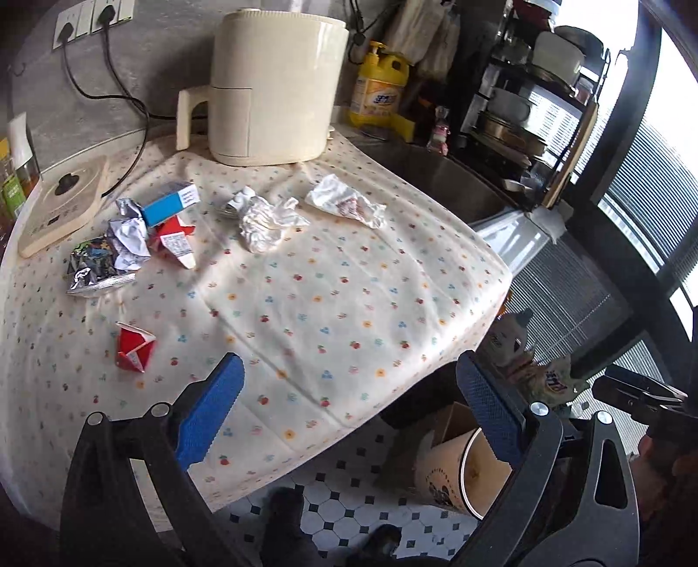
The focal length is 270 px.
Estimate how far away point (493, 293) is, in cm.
30.9
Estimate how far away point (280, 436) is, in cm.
16.1
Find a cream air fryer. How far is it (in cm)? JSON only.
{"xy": [277, 63], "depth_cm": 26.0}
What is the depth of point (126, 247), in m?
0.20
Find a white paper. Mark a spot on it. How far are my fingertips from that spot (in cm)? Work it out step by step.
Where the fingertips would meet: pixel (348, 349), depth ≈ 13.1 cm
White paper: pixel (330, 196), depth ≈ 33.8 cm
Forward = object depth - fingertip depth = 33.8 - 13.1 = 20.7 cm
Right of the fingertips ≈ -2.3 cm
Down from the fingertips ≈ -14.3 cm
Distance = √(forward² + right² + down²) = √(20.7² + (-2.3)² + (-14.3)²) = 25.3 cm
